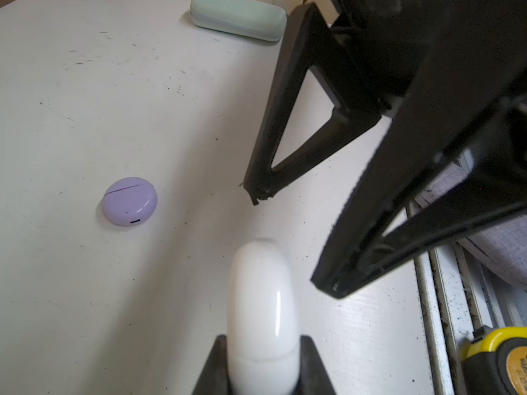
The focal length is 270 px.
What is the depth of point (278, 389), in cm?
6.8
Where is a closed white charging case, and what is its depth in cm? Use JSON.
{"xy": [263, 324], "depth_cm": 7.1}
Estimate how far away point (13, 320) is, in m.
0.213
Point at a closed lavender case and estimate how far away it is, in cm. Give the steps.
Position in the image: (129, 201)
Endpoints: (130, 177), (130, 226)
Apparent size = 226 - 177 = 49 px
Actual size ≈ 4.8 cm
Distance = focal length * actual size / apparent size = 270 * 4.8 / 49 = 26.4 cm
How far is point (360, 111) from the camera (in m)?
0.137
